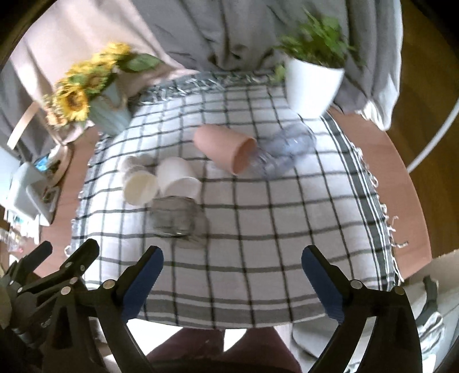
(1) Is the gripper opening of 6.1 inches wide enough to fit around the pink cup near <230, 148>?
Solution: Yes
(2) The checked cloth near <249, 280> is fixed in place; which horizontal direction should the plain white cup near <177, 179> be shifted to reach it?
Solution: right
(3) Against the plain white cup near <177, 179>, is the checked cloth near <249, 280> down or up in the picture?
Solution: down
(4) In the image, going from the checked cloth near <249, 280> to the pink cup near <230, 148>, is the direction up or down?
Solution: up
